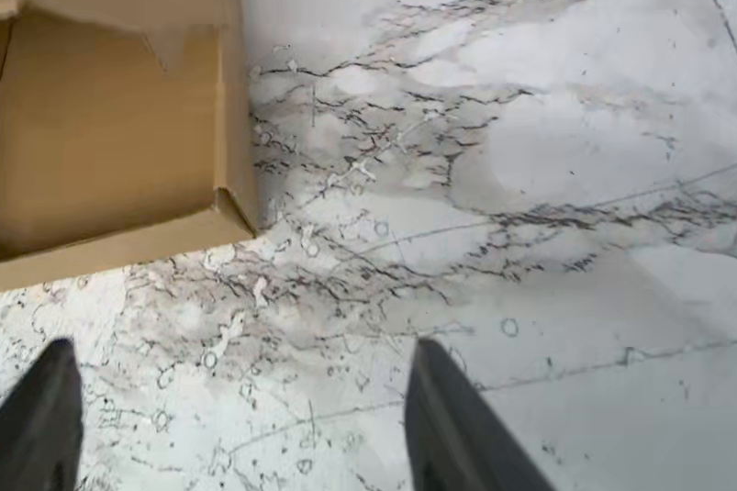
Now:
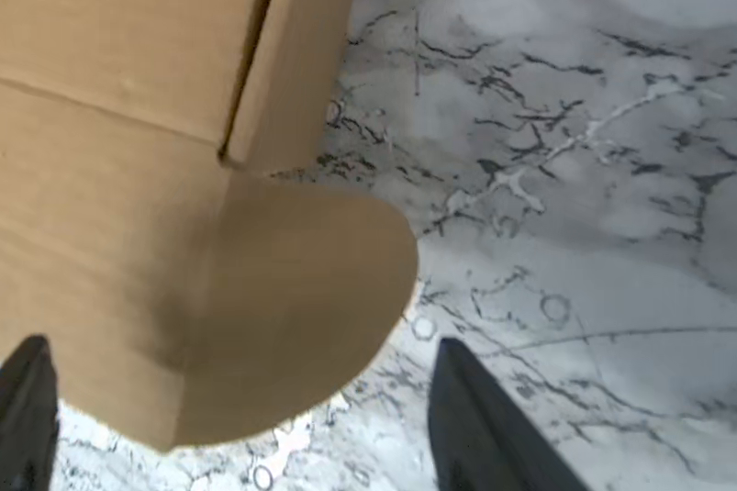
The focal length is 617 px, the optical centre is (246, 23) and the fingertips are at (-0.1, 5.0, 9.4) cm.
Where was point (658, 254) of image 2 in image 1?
[430, 194]
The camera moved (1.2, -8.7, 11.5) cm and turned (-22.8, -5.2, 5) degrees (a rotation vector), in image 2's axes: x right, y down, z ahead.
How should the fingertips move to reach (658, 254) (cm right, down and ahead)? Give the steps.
Match in image 1: (430, 194)
Lens distortion: small
Without the rotation = (430, 194) rotated by (22.8, 5.2, -5) degrees = (492, -74)
Shift in y = -74 - 254 = -328 px
Pixels from centre = -74 - 23 = -97 px
Depth = (focal length * move down - pixels from centre * move ahead) / shift = (617 * (-8.7) - (-97) * 11.5) / (-328) = (-5367.9 - (-1115.5)) / (-328) = -4252.4 / (-328) = 13.0 cm
Right of the camera ~ 8.7 cm
Down from the camera ~ 4.6 cm
Offset = (right, down, depth) - fingertips = (8.7, 4.6, 13.0) - (-0.1, 5.0, 9.4) = (8.8, -0.4, 3.6) cm
Between the fingers? no
